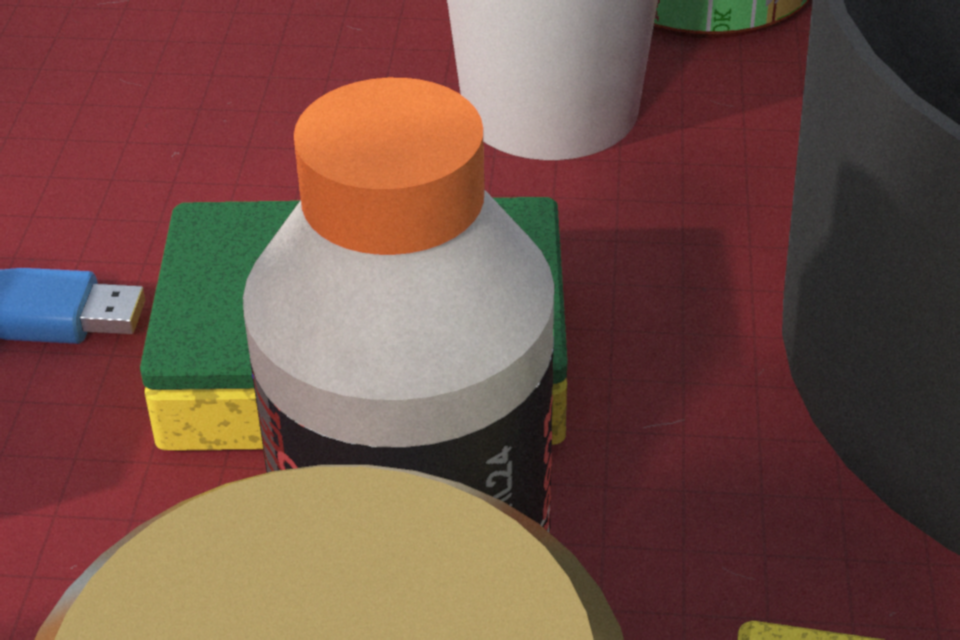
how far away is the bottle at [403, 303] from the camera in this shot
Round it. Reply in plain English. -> From the lens, the bottle at [403, 303] is about 27cm away.
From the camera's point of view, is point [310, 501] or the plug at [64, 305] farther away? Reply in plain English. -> As for the plug at [64, 305] and point [310, 501], the farther away is the plug at [64, 305].
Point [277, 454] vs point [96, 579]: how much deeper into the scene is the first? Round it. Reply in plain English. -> From the camera, point [277, 454] is more distant than point [96, 579] by 11cm.
